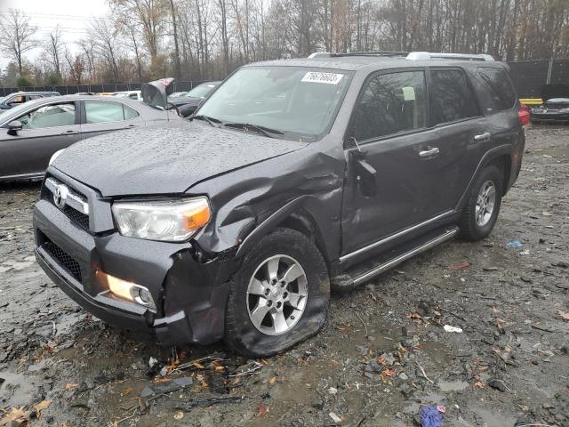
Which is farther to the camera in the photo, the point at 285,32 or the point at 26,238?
the point at 285,32

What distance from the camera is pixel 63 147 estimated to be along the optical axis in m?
7.49

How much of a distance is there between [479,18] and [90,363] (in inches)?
1387

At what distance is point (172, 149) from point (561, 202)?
608 cm

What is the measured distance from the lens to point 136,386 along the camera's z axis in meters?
2.75

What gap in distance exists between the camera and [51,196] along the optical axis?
10.5 feet

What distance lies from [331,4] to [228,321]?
39178 millimetres

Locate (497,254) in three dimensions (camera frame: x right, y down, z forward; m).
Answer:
(2.22, 0.43, 4.89)

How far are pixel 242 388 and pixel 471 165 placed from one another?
10.3 feet

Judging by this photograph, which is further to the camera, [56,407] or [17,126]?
[17,126]

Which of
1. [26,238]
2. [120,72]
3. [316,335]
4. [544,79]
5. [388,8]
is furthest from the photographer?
[120,72]

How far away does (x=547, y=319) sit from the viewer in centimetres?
358

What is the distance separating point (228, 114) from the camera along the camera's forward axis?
388 centimetres

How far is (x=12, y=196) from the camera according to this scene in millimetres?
7438

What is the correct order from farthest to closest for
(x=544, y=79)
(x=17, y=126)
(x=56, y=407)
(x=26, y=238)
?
(x=544, y=79) → (x=17, y=126) → (x=26, y=238) → (x=56, y=407)

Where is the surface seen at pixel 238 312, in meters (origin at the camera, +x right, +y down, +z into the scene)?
(-0.27, 0.58, 2.73)

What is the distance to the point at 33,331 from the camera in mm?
3357

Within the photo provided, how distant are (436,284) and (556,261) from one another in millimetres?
1425

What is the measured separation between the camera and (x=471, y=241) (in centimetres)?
517

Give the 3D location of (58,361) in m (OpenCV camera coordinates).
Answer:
(-1.44, 0.94, 2.99)

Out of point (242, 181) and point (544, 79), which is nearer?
point (242, 181)

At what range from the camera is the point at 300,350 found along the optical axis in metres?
3.11

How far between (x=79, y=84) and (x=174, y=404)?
55.9 m
